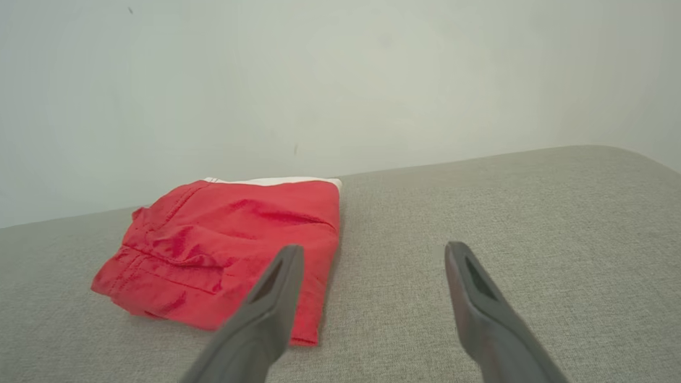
The spot at pixel (268, 208) lies at roughly 12 in from the camera.
Of the spot at pixel (542, 45) and the spot at pixel (297, 353), the lower depth value goes to the spot at pixel (297, 353).
The estimated depth of the spot at pixel (648, 229) from the camera is 10 in.
The 3D distance between the spot at pixel (297, 353) and the spot at pixel (542, 45) comes to 23 in.
Between the spot at pixel (312, 284) and the spot at pixel (476, 38), the one lying at greater depth is the spot at pixel (476, 38).
The spot at pixel (116, 86) lies at roughly 25 in from the camera.
